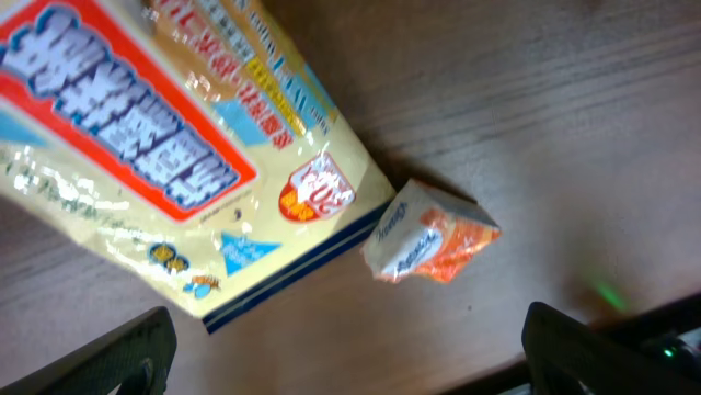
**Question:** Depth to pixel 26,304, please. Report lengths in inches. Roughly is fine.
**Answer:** 8 inches

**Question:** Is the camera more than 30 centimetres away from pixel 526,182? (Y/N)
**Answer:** N

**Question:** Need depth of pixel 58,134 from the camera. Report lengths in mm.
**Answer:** 119 millimetres

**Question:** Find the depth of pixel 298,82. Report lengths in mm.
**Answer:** 141 millimetres

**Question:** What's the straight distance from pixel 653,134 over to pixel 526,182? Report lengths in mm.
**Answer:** 90 millimetres

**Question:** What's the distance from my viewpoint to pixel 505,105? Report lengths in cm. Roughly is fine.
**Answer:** 19 centimetres

